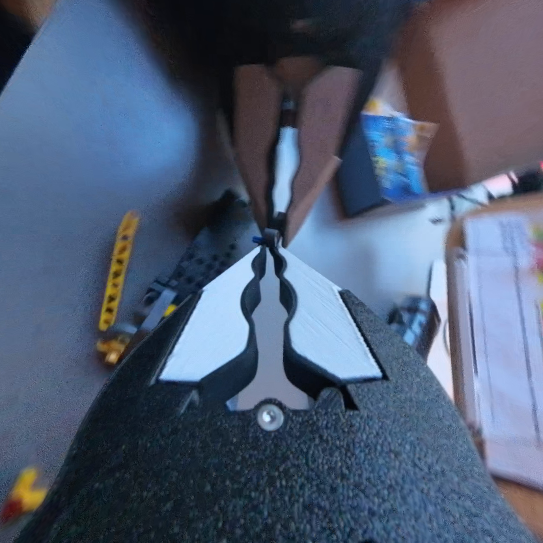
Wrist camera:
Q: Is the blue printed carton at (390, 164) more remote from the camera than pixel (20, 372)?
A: Yes
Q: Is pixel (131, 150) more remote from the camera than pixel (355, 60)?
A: Yes
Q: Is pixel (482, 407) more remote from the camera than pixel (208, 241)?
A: Yes
